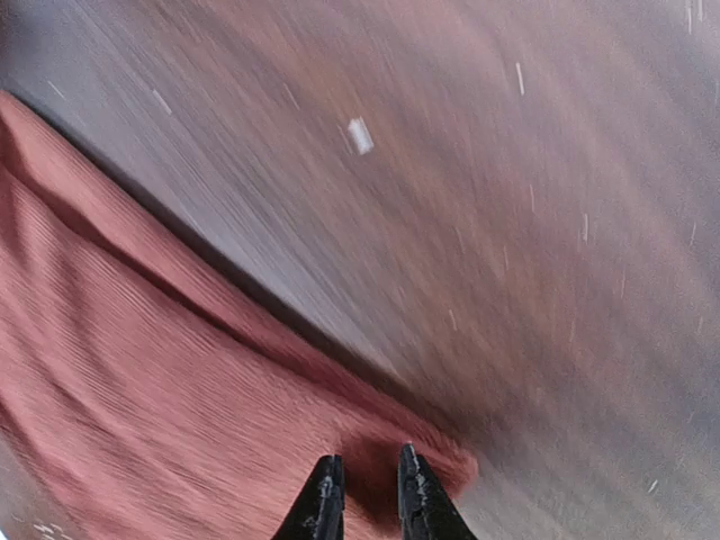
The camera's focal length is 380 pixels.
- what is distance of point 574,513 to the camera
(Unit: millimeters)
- around 98 millimeters
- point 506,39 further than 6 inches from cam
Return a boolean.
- false
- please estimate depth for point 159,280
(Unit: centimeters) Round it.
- around 11 centimeters
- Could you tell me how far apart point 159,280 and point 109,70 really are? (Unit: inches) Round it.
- around 4 inches
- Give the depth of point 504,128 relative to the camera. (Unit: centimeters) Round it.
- around 10 centimeters
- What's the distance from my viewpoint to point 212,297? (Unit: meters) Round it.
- around 0.11 meters
